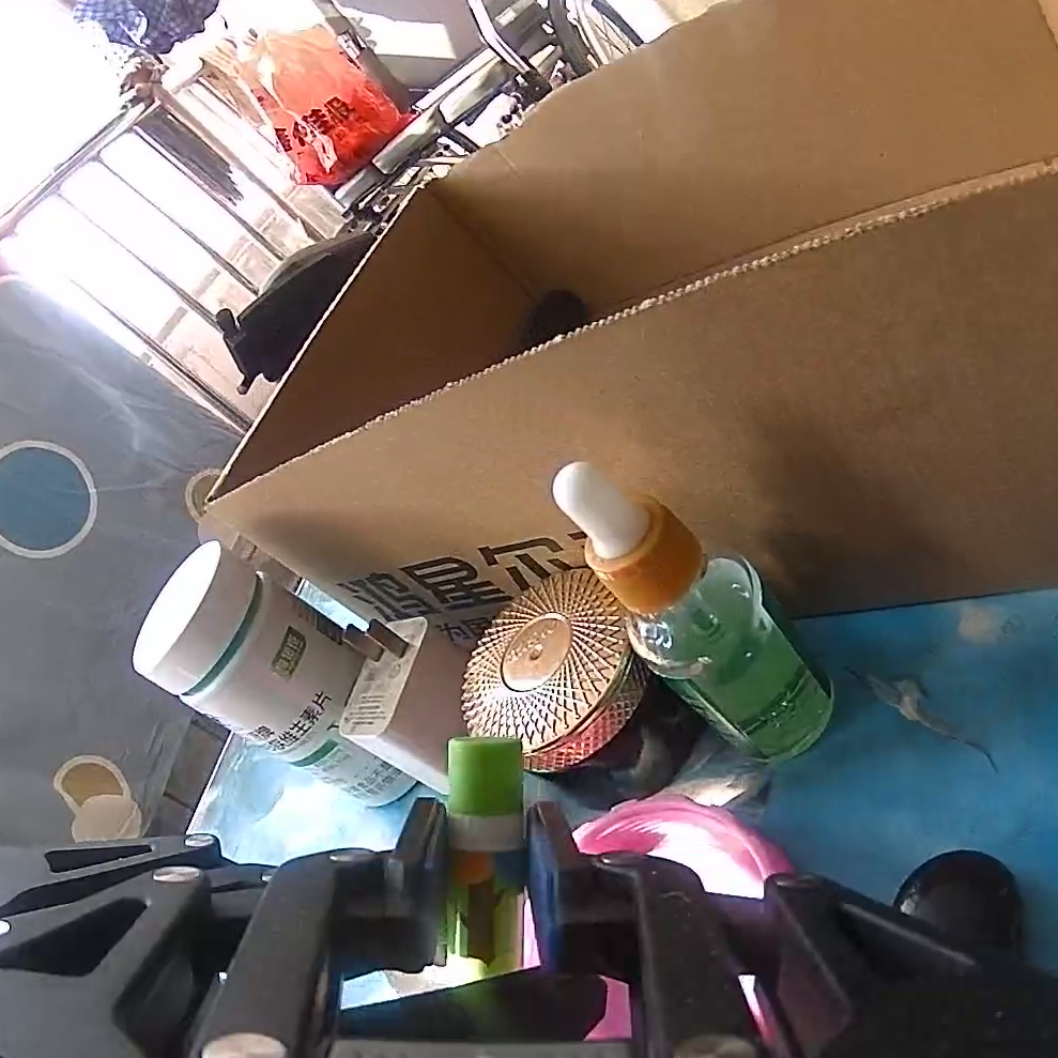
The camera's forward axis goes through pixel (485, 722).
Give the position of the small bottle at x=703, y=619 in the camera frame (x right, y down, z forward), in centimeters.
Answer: 4.7, -0.3, 16.4
